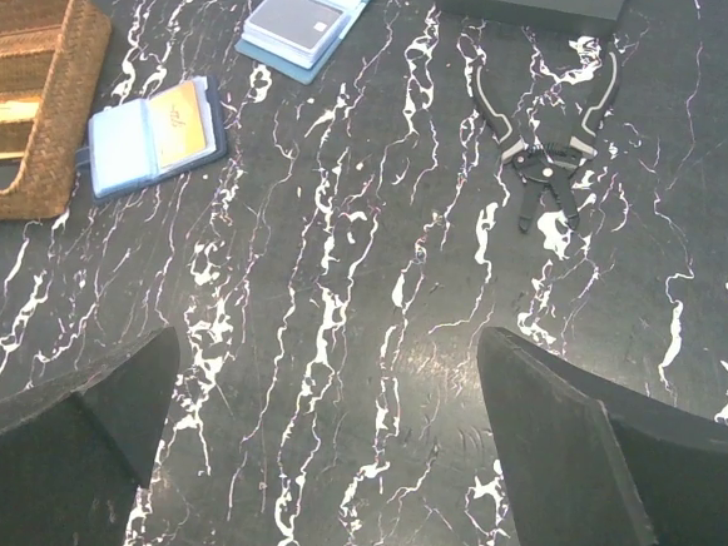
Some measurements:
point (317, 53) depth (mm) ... 517
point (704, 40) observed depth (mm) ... 444
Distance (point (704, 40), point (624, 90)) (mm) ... 73
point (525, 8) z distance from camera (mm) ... 468
